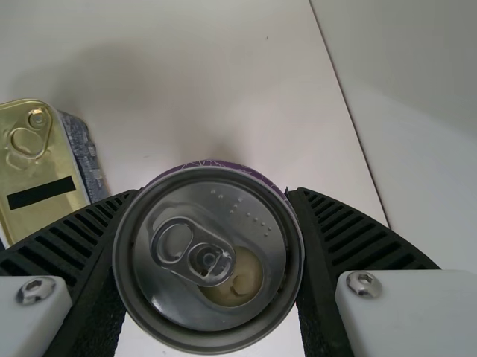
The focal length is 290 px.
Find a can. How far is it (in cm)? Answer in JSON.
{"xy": [209, 253], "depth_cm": 8.3}
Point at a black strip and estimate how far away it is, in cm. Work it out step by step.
Pixel: (33, 195)
Endpoints: (9, 202), (73, 183)
Size in the image = √((73 - 9)² + (202 - 183)²) = 67 px
Real size ≈ 4.3 cm
Depth = focal length × real size / size in the image = 290 × 4.3 / 67 = 18.6 cm
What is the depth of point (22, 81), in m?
0.226
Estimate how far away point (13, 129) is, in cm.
18.4
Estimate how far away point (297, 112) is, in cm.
23.9
